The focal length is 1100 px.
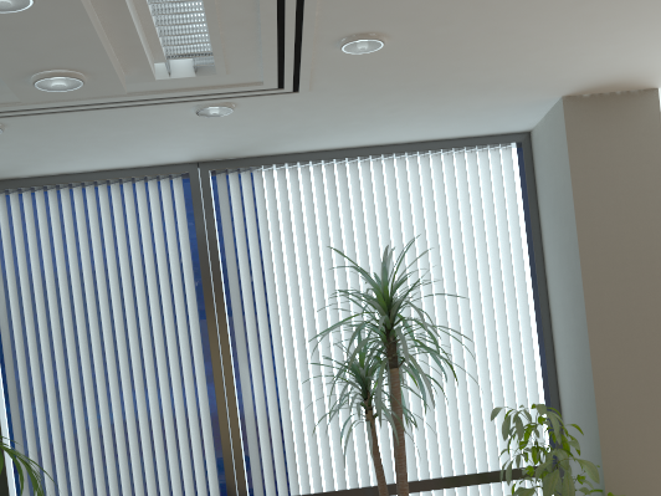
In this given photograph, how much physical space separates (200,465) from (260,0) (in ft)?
11.8

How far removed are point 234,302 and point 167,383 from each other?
701 mm

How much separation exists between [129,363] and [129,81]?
264cm

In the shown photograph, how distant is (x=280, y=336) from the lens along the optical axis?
740cm

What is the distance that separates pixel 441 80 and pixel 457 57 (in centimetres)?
38

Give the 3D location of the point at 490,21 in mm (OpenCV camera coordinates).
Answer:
(745, -1034, 5270)

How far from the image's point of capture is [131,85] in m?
5.68

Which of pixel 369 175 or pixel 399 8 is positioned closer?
pixel 399 8

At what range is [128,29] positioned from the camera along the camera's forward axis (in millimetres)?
4609

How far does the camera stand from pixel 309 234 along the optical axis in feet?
24.7

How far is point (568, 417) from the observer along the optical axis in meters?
7.14

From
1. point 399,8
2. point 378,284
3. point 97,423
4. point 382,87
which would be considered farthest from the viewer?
point 97,423

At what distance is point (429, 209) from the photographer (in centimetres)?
759

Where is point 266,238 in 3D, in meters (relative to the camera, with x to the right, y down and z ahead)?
(-0.43, -0.06, 7.50)

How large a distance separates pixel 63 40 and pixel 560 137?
3.42 meters

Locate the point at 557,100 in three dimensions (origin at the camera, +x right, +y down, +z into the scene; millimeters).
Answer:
(1383, -889, 6817)

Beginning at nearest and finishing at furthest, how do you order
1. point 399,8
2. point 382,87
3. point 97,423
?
point 399,8 < point 382,87 < point 97,423

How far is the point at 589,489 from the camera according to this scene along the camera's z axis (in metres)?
6.76

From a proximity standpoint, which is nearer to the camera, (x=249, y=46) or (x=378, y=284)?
(x=249, y=46)

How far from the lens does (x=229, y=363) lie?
7.26 m

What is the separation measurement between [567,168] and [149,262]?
9.16 ft

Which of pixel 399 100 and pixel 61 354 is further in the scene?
pixel 61 354

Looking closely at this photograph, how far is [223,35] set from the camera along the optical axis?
510 cm
